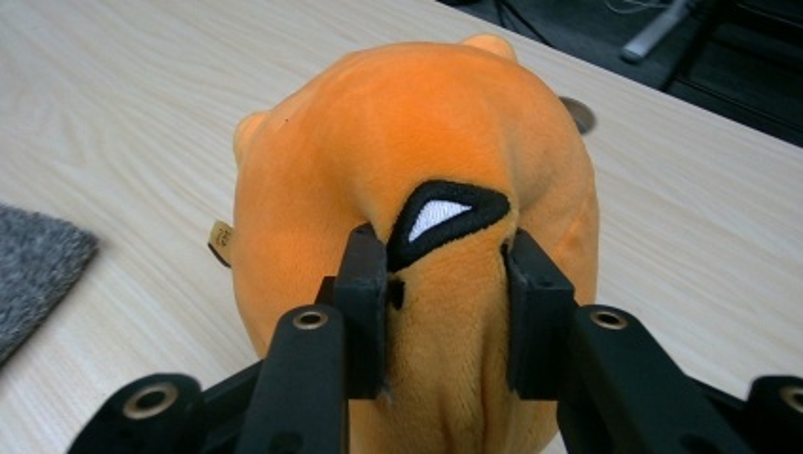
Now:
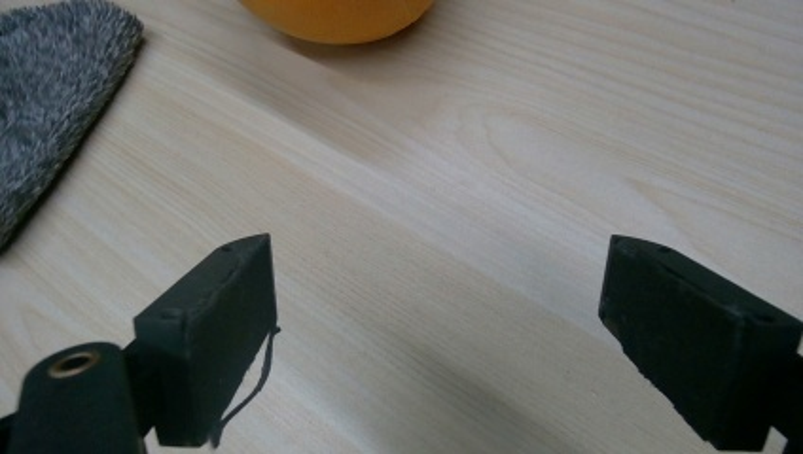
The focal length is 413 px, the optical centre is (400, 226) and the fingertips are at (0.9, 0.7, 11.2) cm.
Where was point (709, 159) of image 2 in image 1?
out of view
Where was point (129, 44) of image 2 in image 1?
[78, 262]
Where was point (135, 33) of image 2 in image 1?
[87, 250]
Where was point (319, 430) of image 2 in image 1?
out of view
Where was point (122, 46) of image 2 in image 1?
[68, 266]
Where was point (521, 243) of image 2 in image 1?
out of view
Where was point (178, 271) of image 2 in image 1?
out of view
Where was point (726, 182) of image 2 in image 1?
out of view
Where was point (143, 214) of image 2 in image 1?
out of view
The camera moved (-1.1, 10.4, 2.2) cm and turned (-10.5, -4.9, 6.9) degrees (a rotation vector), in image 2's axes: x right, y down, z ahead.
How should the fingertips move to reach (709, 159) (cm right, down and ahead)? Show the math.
Same point in image 1: out of view, so can't triangulate
Depth by eye ≈ 17.7 cm
Right of the camera ≈ 13.4 cm
Down from the camera ≈ -2.9 cm
Offset = (right, down, depth) - fingertips = (13.4, -2.9, 17.7) - (0.9, 0.7, 11.2) = (12.5, -3.6, 6.5) cm
Between the fingers? no
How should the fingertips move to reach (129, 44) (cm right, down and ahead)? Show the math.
Same point in image 1: (78, 262)
Lens distortion: small
Corrected for the turn = (78, 262) rotated by (10.5, 4.9, -6.9) degrees = (135, 220)
Parallax in y = 220 - 44 = 176 px
Pixels from centre = 220 - 226 = -6 px
Depth = (focal length * move down - pixels from centre * move ahead) / parallax = (413 * 10.4 - (-6) * 2.2) / 176 = (4295.2 - (-13.2)) / 176 = 4308.4 / 176 = 24.5 cm
Right of the camera ≈ -16.3 cm
Down from the camera ≈ -10.9 cm
Offset = (right, down, depth) - fingertips = (-16.3, -10.9, 24.5) - (0.9, 0.7, 11.2) = (-17.2, -11.6, 13.3) cm
Between the fingers? no
